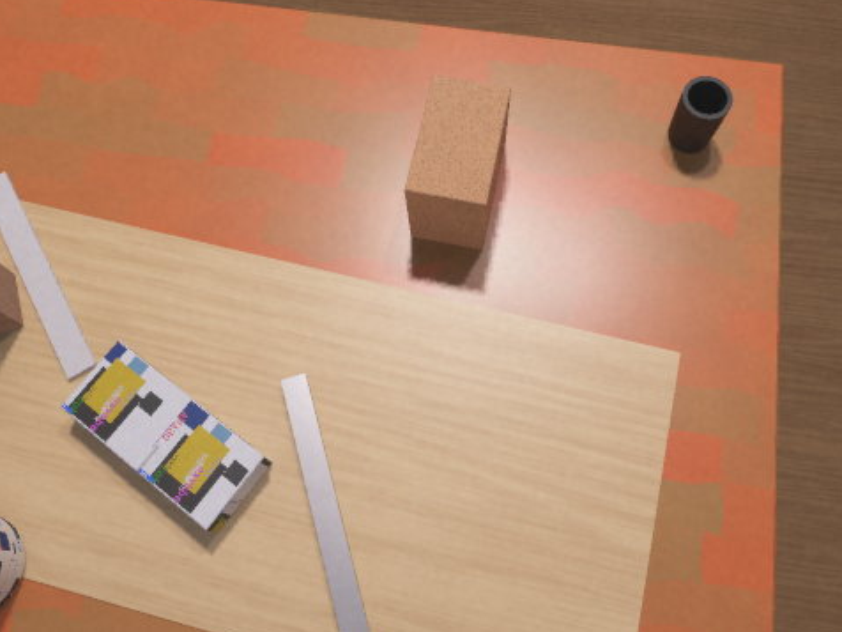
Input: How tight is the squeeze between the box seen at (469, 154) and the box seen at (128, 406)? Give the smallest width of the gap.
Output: 18.7 cm
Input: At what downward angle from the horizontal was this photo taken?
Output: 73°
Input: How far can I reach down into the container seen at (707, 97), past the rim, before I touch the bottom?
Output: 5.3 cm
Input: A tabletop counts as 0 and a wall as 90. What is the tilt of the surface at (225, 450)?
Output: 0°
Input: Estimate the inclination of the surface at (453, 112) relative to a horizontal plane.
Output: 0°
